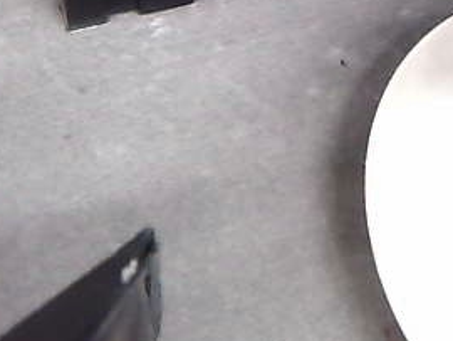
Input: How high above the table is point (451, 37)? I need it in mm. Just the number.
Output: 22
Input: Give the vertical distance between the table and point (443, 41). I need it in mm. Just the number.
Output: 23
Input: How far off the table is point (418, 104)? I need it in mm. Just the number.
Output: 16
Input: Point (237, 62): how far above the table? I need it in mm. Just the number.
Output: 0
